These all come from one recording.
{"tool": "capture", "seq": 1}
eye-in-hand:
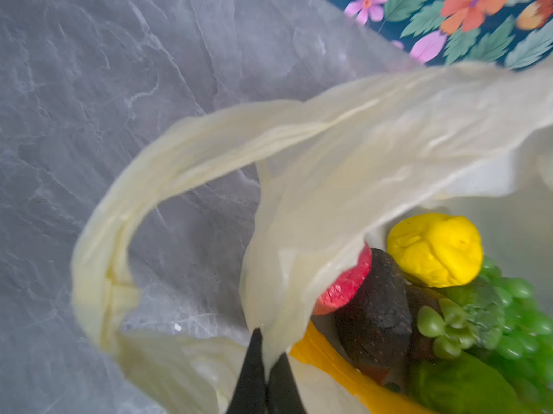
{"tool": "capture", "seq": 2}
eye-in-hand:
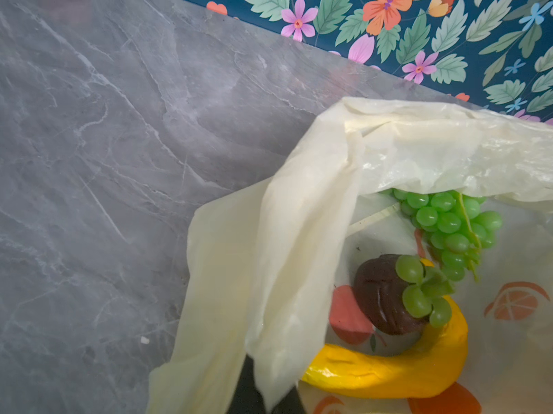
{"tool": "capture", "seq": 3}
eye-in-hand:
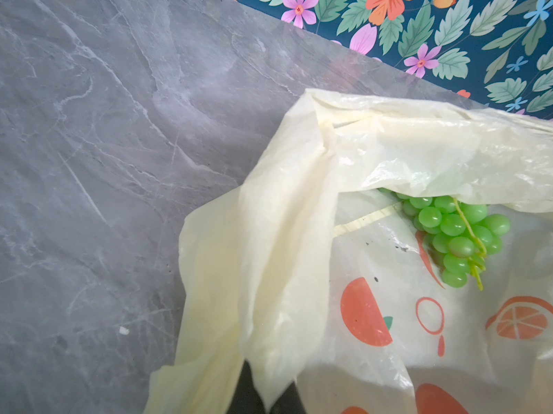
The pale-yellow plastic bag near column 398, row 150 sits 16.6 cm from the camera.
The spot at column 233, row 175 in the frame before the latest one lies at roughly 22.8 cm from the camera.
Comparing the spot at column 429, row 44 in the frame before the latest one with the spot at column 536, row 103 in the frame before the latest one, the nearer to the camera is the spot at column 429, row 44 in the frame before the latest one.
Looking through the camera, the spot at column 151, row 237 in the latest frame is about 16.6 cm away.
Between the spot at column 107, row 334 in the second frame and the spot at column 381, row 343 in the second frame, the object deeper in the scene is the spot at column 381, row 343 in the second frame.
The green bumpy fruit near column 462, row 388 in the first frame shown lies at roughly 17.2 cm from the camera.
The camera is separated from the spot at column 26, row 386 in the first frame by 12.8 cm.
